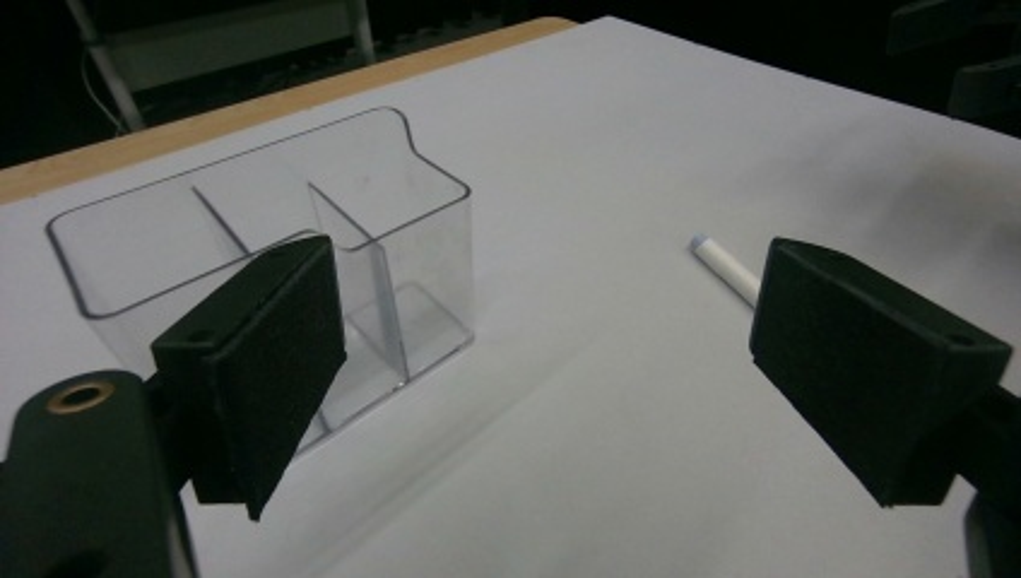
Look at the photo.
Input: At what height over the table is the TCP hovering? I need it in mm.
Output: 124
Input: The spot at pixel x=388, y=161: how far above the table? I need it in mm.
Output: 81
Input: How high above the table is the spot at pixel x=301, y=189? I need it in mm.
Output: 82
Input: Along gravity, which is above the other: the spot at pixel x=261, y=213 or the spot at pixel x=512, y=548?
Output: spot at pixel x=261, y=213
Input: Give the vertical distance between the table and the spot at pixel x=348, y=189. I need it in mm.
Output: 72
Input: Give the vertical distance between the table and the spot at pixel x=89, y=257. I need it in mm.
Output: 88
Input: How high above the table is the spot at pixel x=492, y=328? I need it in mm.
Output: 0
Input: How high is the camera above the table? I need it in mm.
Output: 202
